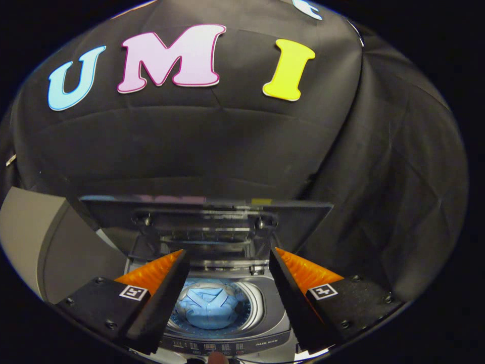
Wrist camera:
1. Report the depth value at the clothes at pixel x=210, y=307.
17.8 in.
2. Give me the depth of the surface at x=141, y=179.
25.5 in.
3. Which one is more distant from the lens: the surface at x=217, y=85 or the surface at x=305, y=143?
The surface at x=305, y=143.
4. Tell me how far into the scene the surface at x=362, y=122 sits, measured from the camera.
21.8 in.
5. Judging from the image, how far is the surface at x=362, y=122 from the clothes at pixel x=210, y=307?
43.4 in.
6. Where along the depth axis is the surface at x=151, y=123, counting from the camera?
19.6 in.
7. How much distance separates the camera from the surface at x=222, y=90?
19.0 in.
